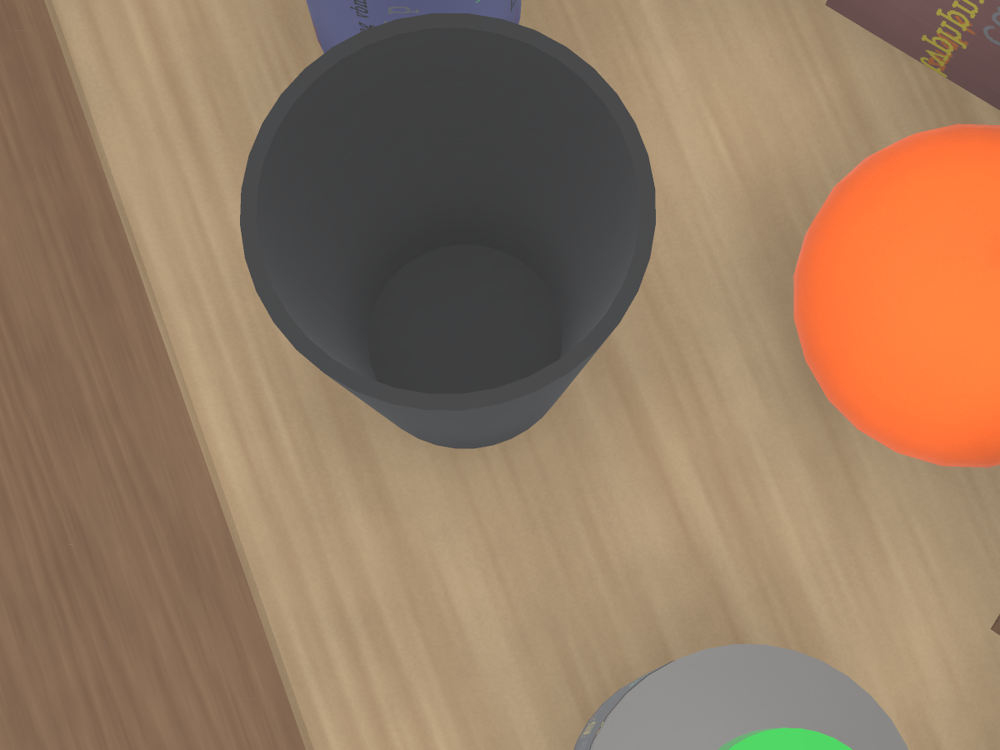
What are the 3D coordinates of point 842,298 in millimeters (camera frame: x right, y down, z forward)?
(72, -16, 350)

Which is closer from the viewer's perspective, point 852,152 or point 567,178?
point 567,178

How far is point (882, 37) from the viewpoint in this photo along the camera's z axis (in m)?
0.42

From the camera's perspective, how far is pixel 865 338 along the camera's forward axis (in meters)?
0.35

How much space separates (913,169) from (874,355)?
0.04 metres

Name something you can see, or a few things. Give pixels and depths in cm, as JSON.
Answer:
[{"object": "cup", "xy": [449, 221], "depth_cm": 39.3}]

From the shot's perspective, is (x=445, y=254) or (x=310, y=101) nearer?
(x=310, y=101)

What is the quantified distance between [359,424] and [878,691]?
0.452 ft

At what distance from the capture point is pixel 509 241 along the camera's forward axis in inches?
15.69

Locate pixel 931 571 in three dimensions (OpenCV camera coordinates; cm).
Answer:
(10.2, 4.6, 39.2)

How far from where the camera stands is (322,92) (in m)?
0.31

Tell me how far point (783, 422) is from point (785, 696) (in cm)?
13.4

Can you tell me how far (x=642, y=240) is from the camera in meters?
0.30

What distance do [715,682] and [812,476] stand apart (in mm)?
126

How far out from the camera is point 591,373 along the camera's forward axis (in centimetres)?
40.4

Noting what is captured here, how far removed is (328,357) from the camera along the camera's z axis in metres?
0.30

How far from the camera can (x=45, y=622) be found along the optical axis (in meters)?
1.23

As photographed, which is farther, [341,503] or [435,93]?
[341,503]
